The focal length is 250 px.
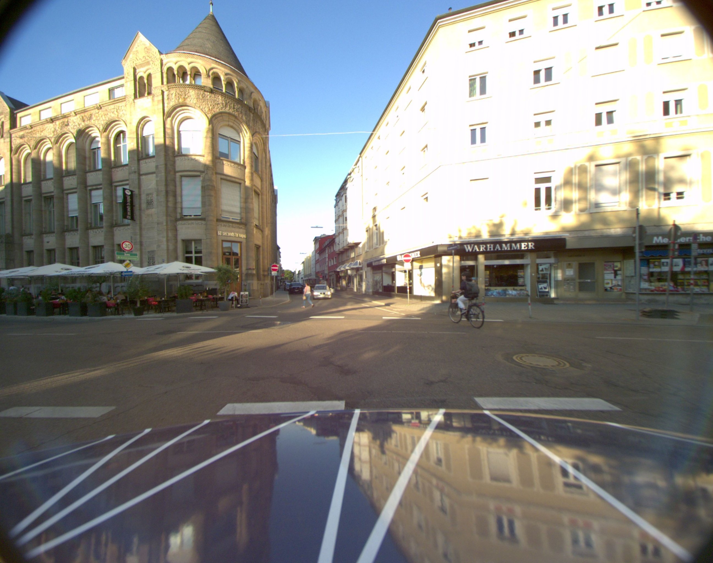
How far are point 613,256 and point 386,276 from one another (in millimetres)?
15946

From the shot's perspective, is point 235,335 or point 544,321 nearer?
point 235,335

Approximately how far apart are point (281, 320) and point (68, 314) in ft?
49.0

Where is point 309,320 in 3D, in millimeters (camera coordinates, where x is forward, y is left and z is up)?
(10445, 2024, -1512)

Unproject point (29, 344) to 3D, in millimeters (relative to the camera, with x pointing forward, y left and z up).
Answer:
(7641, 10025, -1844)

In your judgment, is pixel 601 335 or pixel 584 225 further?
pixel 584 225

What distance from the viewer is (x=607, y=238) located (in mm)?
13294

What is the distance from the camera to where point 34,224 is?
88.7 ft

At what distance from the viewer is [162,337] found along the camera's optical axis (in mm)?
8002

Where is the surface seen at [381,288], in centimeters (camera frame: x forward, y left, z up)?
(2576, -239, -40)

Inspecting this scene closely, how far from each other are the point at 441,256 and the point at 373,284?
516 inches

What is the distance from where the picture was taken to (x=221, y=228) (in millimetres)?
21852

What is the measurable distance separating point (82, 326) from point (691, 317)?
999 inches

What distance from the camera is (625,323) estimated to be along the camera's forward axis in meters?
9.01

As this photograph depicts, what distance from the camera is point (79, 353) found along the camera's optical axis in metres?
6.51

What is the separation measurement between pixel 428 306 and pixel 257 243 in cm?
1805

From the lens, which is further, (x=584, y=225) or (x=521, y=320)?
(x=584, y=225)

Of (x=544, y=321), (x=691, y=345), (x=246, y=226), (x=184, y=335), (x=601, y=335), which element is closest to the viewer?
(x=691, y=345)

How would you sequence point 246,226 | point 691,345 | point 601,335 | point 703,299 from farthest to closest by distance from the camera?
point 246,226, point 703,299, point 601,335, point 691,345

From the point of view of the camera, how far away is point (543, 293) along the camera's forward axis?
46.9 feet

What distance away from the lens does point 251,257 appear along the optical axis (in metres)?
23.5

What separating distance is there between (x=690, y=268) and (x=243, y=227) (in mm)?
29454

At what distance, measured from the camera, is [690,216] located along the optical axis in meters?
12.4
